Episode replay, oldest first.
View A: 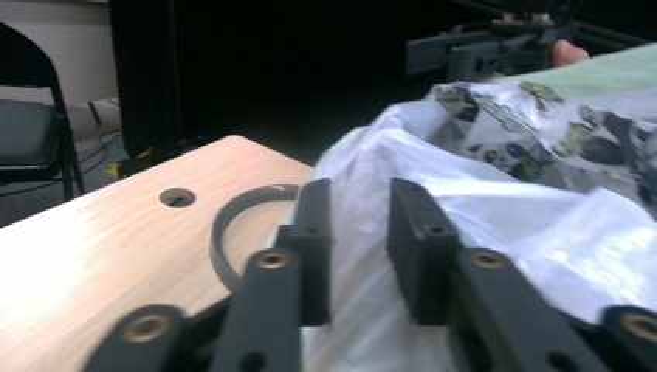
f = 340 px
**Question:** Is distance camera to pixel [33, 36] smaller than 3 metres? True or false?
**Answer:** true

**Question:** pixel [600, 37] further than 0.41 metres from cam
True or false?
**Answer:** true

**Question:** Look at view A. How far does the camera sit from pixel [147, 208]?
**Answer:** 0.464 metres

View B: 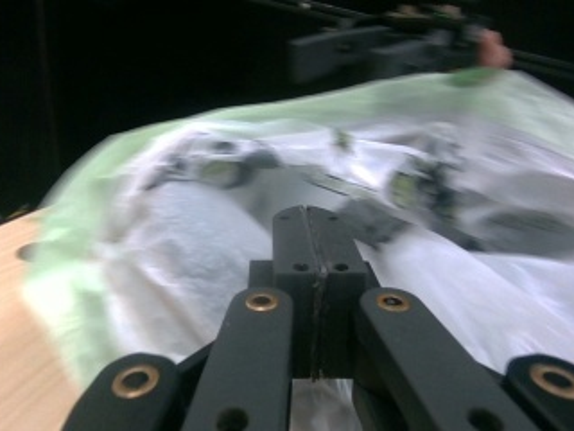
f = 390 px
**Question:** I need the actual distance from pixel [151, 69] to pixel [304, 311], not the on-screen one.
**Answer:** 1.468 metres

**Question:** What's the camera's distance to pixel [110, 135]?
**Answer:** 1.511 metres

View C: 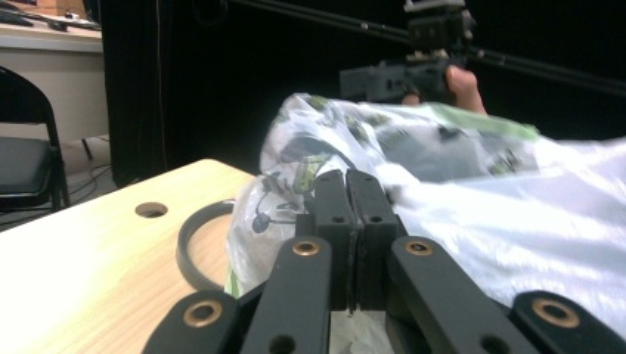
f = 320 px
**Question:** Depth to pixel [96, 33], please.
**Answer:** 1.515 metres

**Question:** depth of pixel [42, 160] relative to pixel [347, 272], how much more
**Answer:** 0.928 metres

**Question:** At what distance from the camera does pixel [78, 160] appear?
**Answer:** 1.878 metres

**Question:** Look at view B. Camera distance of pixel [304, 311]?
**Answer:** 0.081 metres

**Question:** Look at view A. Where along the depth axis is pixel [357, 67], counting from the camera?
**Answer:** 1.229 metres

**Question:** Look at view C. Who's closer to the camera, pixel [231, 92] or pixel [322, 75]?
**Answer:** pixel [322, 75]

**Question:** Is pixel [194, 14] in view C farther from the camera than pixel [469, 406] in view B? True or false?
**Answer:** true

